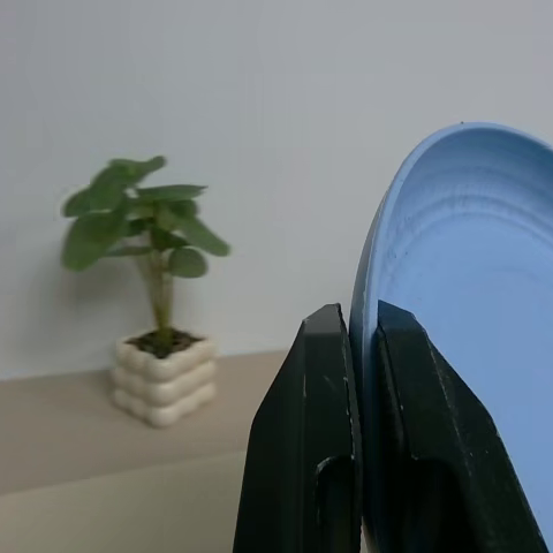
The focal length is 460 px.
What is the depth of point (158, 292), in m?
0.492
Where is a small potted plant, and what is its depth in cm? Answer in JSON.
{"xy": [151, 225], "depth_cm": 46.1}
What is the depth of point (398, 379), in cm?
7.0
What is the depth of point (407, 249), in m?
0.137
